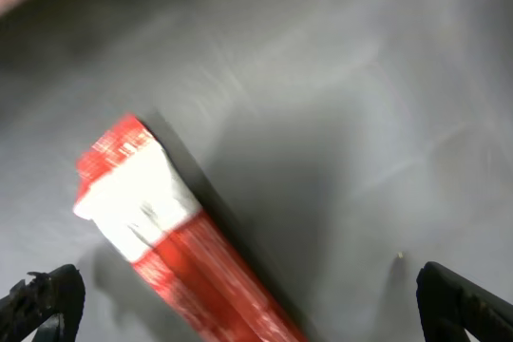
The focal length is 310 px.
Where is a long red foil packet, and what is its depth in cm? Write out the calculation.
Position in the image: (137, 199)
Edges: (145, 281), (216, 228)
Apparent size = sqrt((216 - 145)^2 + (281 - 228)^2) = 89 px
Physical size ≈ 2.7 cm
Distance = focal length * physical size / apparent size = 310 * 2.7 / 89 = 9.4 cm
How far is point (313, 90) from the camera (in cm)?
9.8
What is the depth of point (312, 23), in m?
0.094
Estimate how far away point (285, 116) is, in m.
0.099
